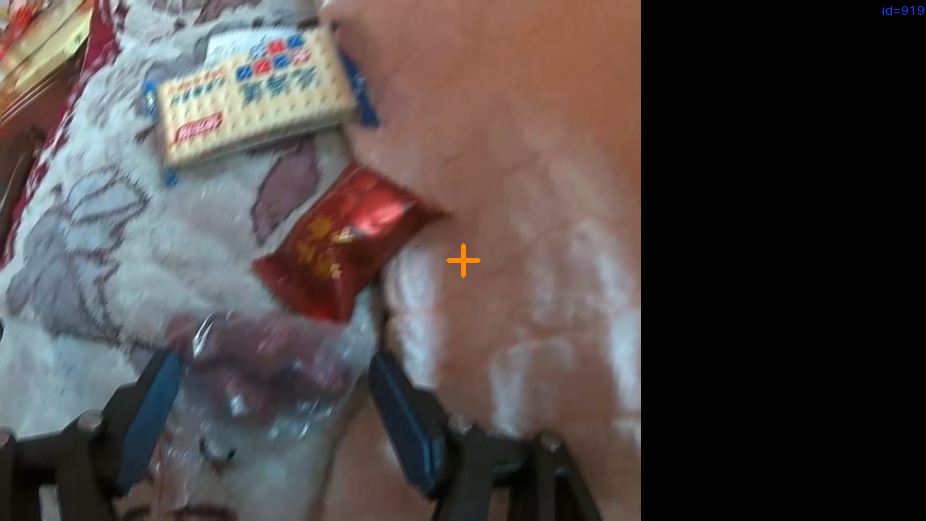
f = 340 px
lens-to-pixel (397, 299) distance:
0.13 meters
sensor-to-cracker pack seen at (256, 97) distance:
0.16 meters
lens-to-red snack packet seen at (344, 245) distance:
0.12 meters
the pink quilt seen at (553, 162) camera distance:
0.09 meters
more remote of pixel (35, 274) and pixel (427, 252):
Pixel (35, 274)
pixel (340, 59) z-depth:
0.15 meters
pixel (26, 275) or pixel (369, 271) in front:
Pixel (369, 271)
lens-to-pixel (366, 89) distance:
0.16 meters
